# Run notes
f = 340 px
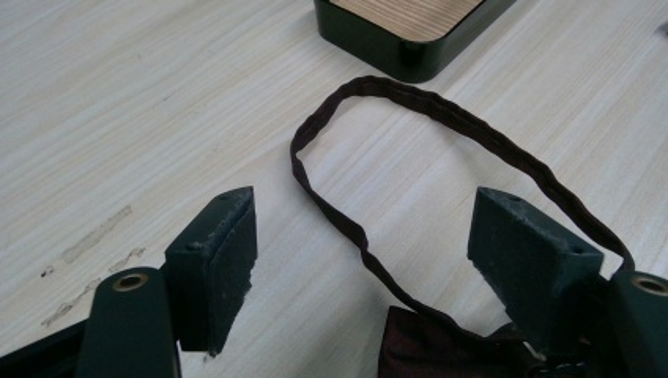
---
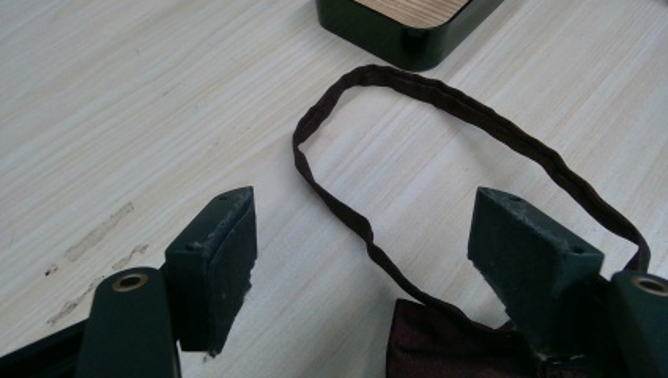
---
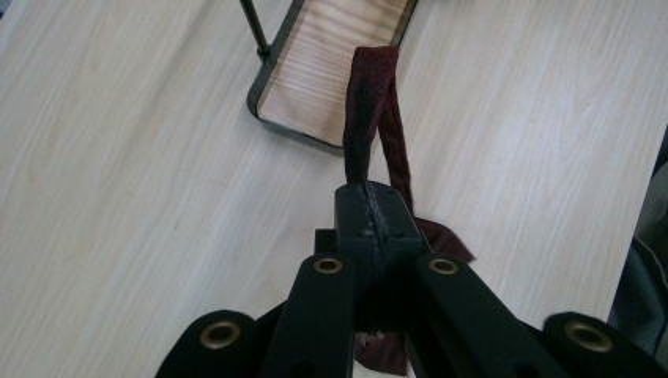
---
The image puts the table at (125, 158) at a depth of 0.297 meters.
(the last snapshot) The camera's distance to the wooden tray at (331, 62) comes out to 0.293 meters.
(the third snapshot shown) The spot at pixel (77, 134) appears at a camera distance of 0.303 meters.
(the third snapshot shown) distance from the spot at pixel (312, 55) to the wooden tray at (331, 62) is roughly 0.017 meters
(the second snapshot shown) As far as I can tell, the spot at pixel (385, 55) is 0.210 meters from the camera.
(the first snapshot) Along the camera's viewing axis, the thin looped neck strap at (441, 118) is 0.195 meters out.
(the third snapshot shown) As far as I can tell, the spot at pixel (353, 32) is 0.297 meters from the camera.
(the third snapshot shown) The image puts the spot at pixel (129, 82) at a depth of 0.308 meters.
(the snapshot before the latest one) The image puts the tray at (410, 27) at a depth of 0.183 meters.
